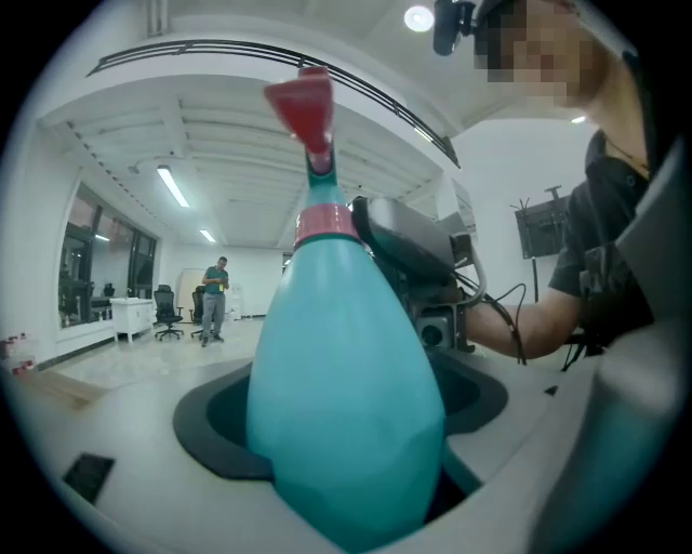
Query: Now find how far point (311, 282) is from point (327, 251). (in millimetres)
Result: 15
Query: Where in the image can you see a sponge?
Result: No sponge in this image.
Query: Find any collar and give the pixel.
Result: (323, 224)
